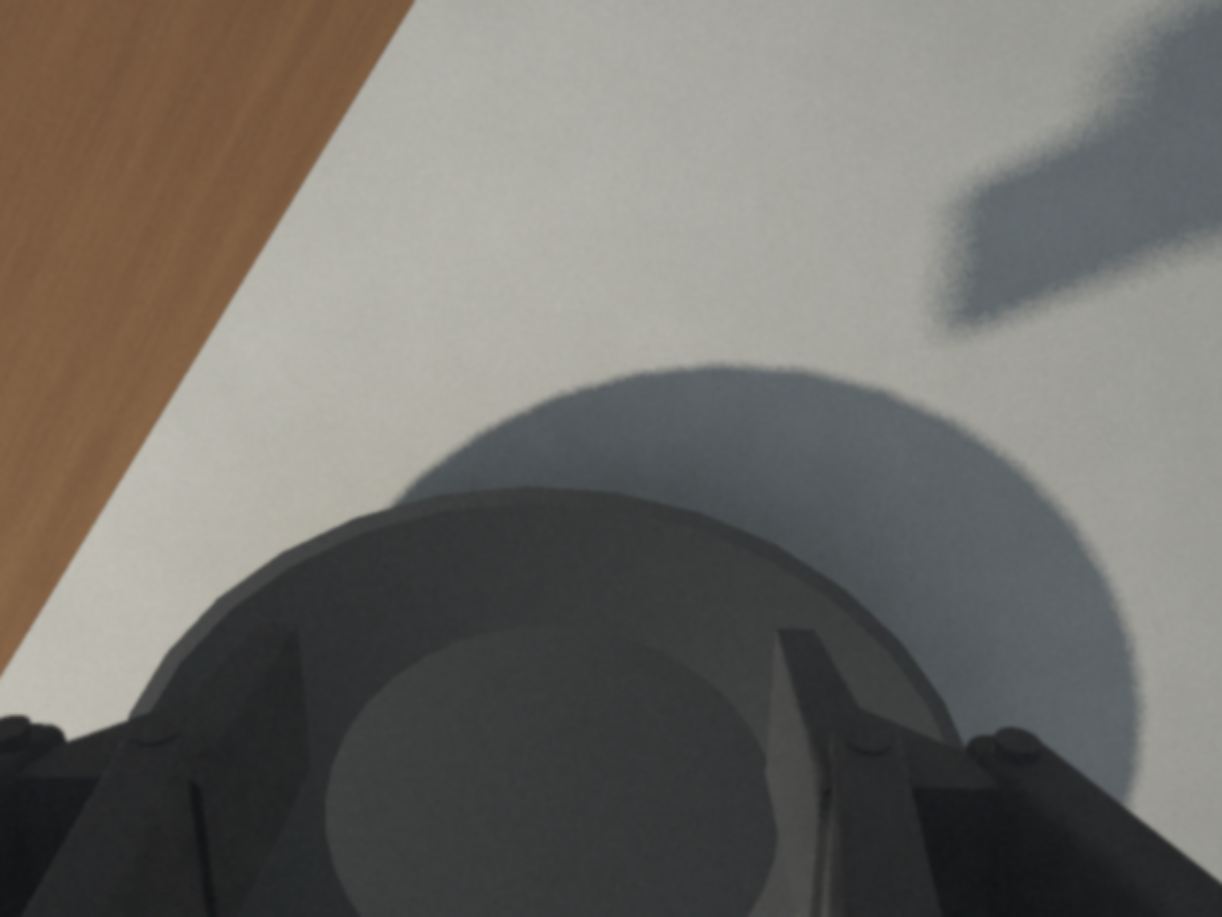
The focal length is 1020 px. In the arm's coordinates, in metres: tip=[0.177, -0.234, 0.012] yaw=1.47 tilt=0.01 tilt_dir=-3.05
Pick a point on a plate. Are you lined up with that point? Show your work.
Plate: pixel (541, 707)
Where the gripper would land: (561, 542)
Gap right in the picture ≈ -0.005 m
Gap up in the picture ≈ -0.042 m
Picture right, in the arm's axes = (cos(yaw), sin(yaw)) = (cos(1.47), sin(1.47)) = (0.101, 0.995)
Picture up, in the arm's axes = (-sin(yaw), cos(yaw)) = (-0.995, 0.101)
Move = gap right * picture right + gap up * picture up = -0.005 * (0.101, 0.995) + (-0.042) * (-0.995, 0.101) = (0.041, -0.009) m
Goal = tip + move = (0.177, -0.234) + (0.041, -0.009) = (0.218, -0.243) m
Distance to move = sqrt(0.041^2 + (-0.009)^2) = 0.042 m
Lined up (within 0.02 m)? 0.042 >= 0.02, so no
